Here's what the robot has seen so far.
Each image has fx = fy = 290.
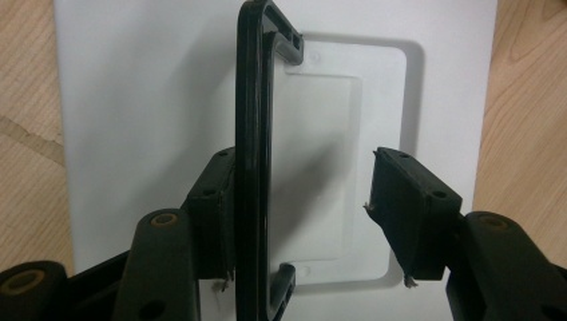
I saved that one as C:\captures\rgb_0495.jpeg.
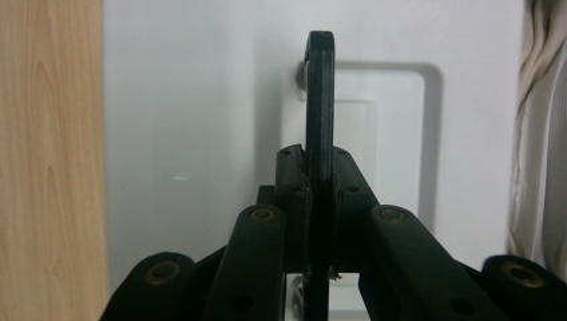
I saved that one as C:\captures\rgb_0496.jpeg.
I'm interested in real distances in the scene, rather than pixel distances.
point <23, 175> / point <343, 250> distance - 0.33m
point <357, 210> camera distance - 0.08m
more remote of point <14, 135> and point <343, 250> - Point <14, 135>
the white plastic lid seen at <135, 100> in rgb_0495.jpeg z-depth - 0.12m
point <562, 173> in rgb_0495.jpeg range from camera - 0.17m
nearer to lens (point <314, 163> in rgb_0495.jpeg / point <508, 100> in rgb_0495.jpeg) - Point <314, 163> in rgb_0495.jpeg
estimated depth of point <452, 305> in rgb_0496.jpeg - 0.05m
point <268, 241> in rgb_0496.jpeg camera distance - 0.06m
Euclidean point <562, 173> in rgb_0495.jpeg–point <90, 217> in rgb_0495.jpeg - 0.25m
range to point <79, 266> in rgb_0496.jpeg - 0.29m
